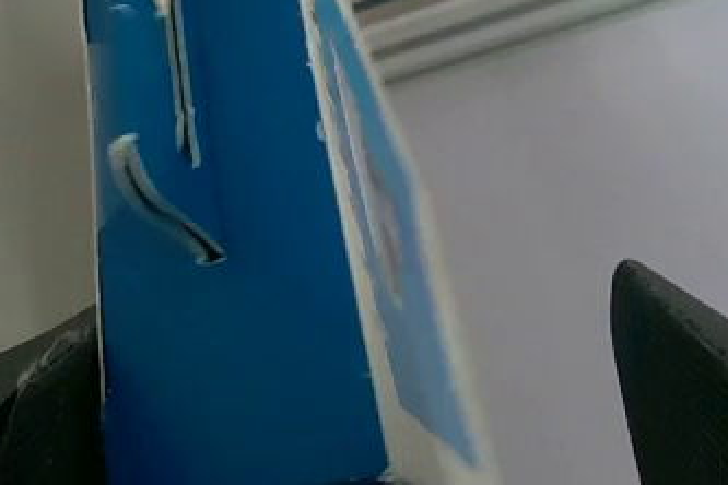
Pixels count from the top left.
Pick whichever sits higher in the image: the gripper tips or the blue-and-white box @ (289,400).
the gripper tips
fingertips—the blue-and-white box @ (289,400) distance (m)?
0.060
